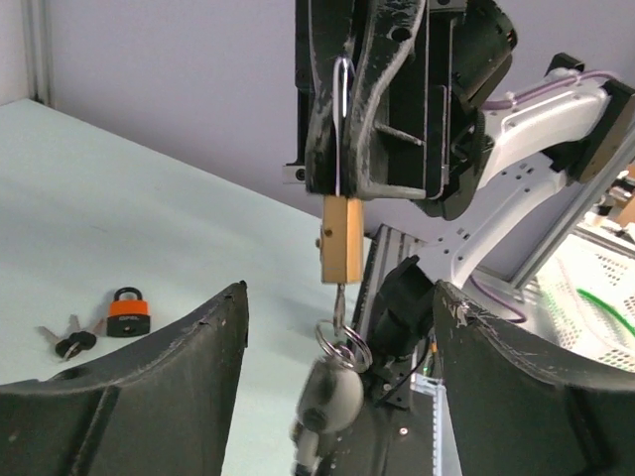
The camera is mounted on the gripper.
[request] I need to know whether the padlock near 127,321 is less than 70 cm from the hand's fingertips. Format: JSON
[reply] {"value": true}
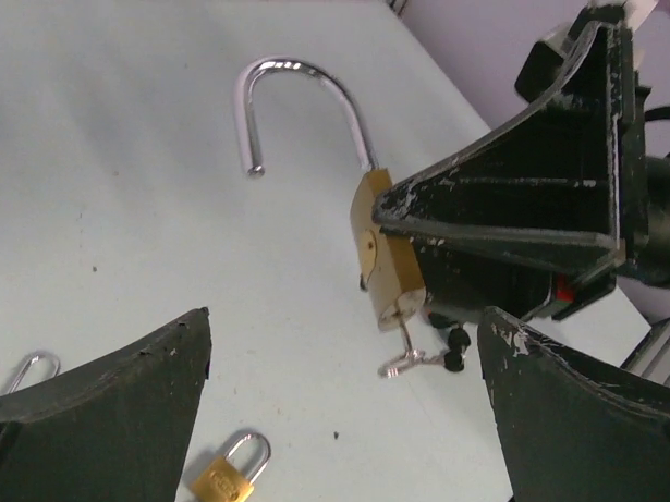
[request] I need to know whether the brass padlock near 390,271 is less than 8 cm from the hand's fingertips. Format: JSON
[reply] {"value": true}
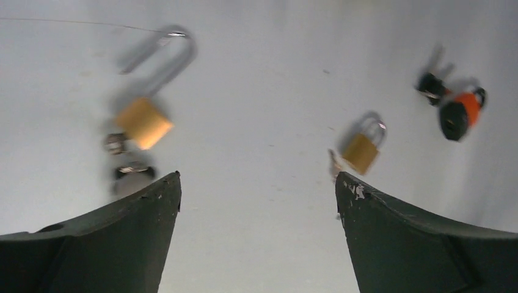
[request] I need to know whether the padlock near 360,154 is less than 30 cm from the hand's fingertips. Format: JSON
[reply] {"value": true}
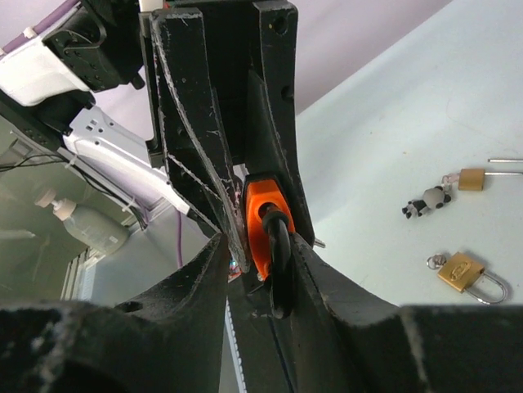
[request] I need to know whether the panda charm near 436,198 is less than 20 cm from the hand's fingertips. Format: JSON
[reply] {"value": false}
